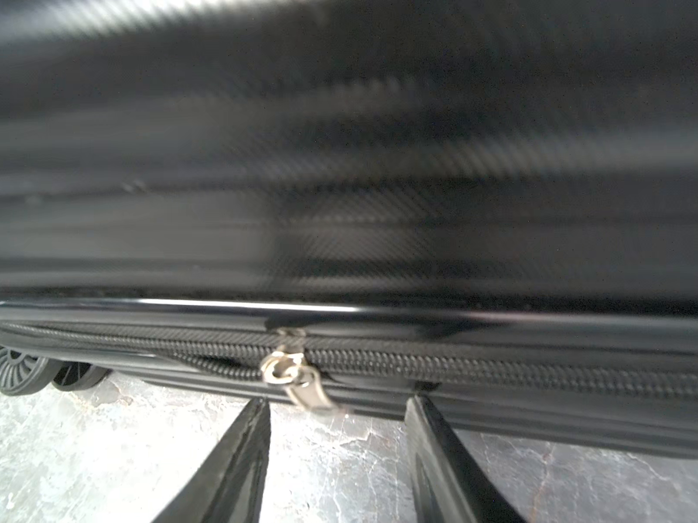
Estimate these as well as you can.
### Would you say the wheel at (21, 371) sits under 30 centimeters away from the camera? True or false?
True.

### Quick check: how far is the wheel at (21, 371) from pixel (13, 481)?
Approx. 8.0 centimeters.

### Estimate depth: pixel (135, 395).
Approx. 20.1 centimeters.

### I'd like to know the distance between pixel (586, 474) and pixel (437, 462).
Approx. 12.4 centimeters.

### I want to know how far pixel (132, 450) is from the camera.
Approx. 18.1 centimeters.

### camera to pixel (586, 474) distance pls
Approx. 14.6 centimeters.

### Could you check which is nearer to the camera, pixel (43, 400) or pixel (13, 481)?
Pixel (13, 481).

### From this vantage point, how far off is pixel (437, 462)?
Approx. 7.5 centimeters.

